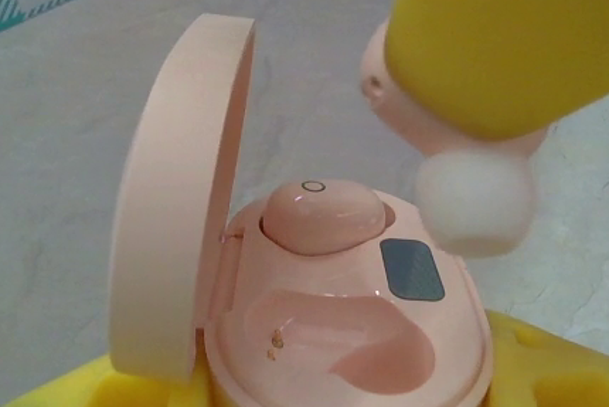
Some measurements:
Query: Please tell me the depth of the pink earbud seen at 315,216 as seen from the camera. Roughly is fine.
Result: approximately 9 cm
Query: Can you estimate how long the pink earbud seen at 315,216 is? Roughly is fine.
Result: approximately 2 cm
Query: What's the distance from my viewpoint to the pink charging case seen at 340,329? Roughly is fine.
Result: approximately 7 cm
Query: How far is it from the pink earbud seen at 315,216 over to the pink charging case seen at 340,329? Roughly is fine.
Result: approximately 2 cm
